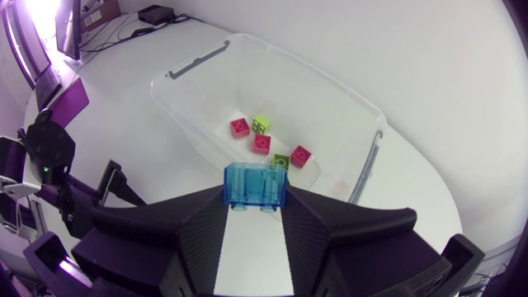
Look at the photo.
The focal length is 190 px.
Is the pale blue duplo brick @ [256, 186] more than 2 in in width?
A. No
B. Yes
A
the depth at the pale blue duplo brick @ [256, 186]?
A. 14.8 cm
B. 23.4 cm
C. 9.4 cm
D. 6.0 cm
C
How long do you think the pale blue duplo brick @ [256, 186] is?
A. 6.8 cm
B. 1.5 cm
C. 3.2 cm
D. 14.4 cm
C
